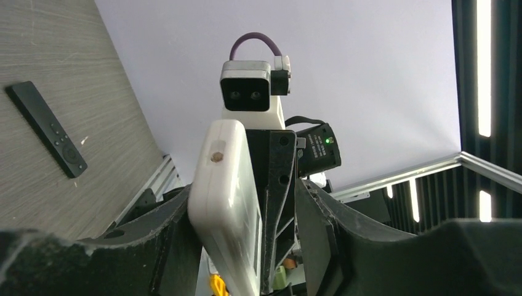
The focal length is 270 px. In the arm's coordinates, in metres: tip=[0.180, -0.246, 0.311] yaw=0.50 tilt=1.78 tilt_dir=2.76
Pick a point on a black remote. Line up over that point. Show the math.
Black remote: at (24, 95)
Spot straight below the gripper: left of the picture
Offset right in the picture ≈ -0.158 m (measured parallel to the ground, though from here the point appears right of the landing spot)
Offset up in the picture ≈ 0.228 m
Picture right, in the arm's axes = (cos(yaw), sin(yaw)) = (cos(0.50), sin(0.50)) = (0.878, 0.479)
Picture up, in the arm's axes = (-sin(yaw), cos(yaw)) = (-0.479, 0.878)
Move = offset right × picture right + offset up × picture up = -0.158 × (0.878, 0.479) + 0.228 × (-0.479, 0.878) = (-0.248, 0.125) m
Target = tip + move = (0.180, -0.246) + (-0.248, 0.125) = (-0.068, -0.121) m
Length of the move = √((-0.248)² + 0.125²) = 0.278 m
Lined up before moving (within 0.02 m)? 0.278 ≥ 0.02, so no
